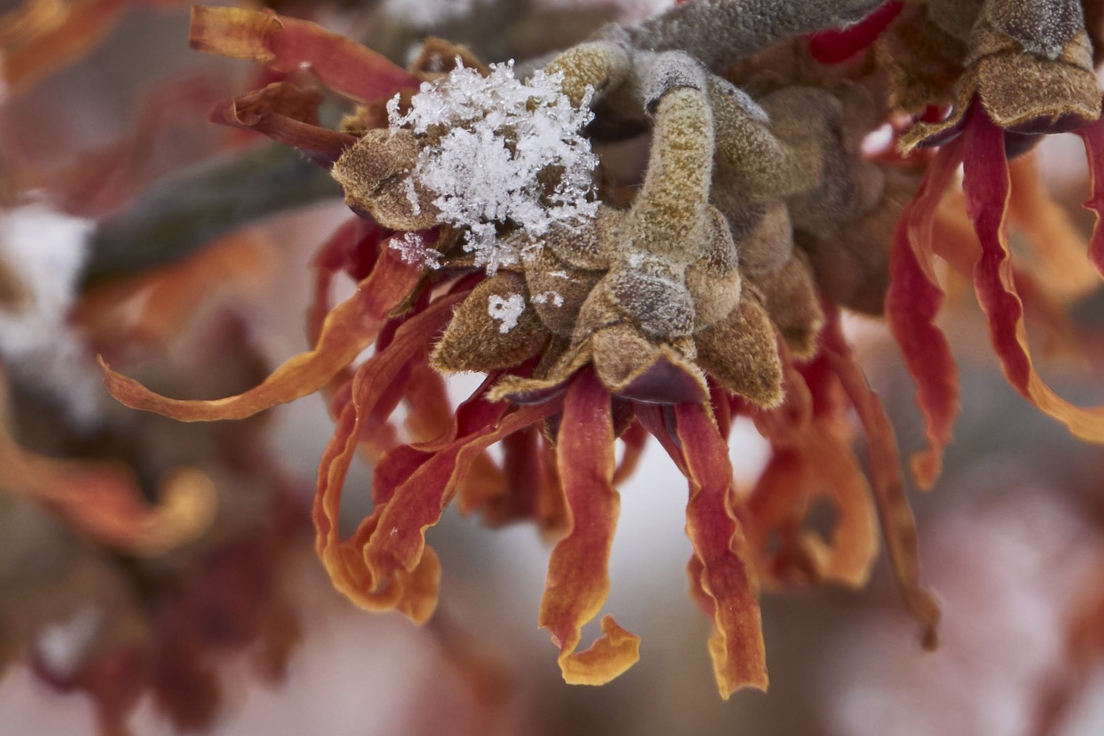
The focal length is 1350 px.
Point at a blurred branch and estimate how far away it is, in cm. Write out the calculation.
Position in the image: (203, 208)
Opposite edges: (90, 254), (314, 163)
Span in the image = sqrt((314 - 90)^2 + (254 - 163)^2) = 242 px
Physical span ≈ 1.1 cm
Distance from the camera = focal length * physical span / span in the image = 1350 * 1.1 / 242 = 6.1 cm
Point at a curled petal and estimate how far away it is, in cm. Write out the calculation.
Position in the image: (922, 315)
Opposite edges: (929, 487), (935, 156)
Span in the image = sqrt((935 - 929)^2 + (487 - 156)^2) = 331 px
Physical span ≈ 1.1 cm
Distance from the camera = focal length * physical span / span in the image = 1350 * 1.1 / 331 = 4.5 cm
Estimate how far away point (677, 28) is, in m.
0.043
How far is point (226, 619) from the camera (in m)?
0.082
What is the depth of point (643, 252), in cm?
3.9
